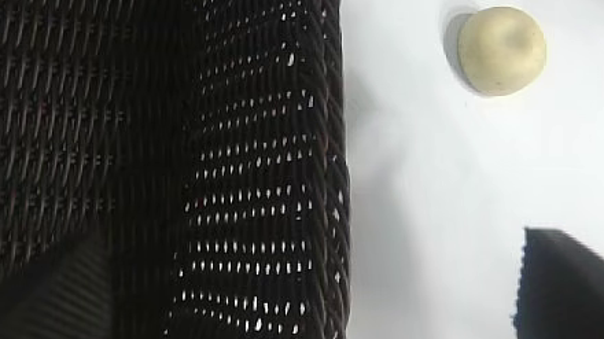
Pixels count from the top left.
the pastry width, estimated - 8cm
